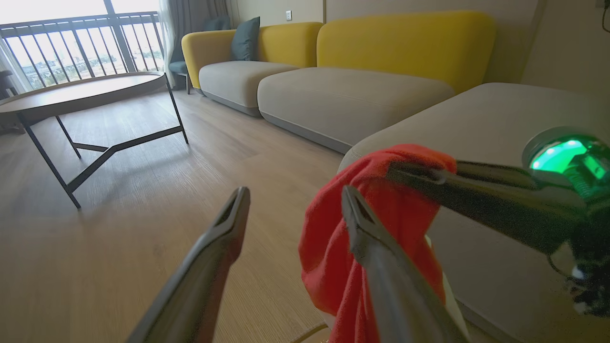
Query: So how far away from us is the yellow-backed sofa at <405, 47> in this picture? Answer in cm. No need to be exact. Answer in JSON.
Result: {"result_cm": 123}
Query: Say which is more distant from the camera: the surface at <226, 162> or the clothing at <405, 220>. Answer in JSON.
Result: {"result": "surface at <226, 162>"}
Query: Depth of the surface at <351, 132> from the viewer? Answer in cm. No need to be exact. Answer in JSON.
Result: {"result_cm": 108}
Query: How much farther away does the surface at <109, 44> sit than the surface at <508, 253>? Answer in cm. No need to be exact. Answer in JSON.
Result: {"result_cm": 226}
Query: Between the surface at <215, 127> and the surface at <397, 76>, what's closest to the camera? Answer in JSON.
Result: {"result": "surface at <397, 76>"}
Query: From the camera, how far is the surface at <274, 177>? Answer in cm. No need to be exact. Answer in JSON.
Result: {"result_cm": 111}
